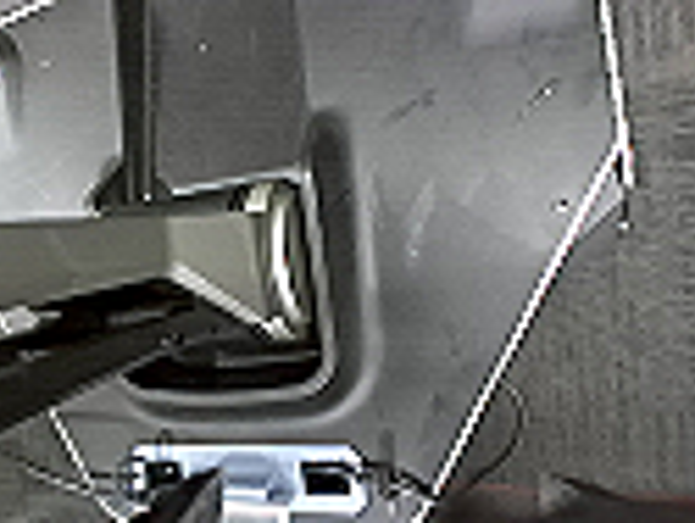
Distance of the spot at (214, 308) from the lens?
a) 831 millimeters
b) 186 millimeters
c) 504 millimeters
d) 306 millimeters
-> d)
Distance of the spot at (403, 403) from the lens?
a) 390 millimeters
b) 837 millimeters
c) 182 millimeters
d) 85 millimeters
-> a)
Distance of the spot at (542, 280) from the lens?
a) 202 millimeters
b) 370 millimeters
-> b)
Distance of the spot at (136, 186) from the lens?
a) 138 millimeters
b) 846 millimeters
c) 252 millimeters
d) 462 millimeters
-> d)
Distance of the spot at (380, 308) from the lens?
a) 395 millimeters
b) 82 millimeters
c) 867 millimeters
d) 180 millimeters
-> a)
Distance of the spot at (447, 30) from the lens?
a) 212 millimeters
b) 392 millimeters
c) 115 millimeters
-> b)
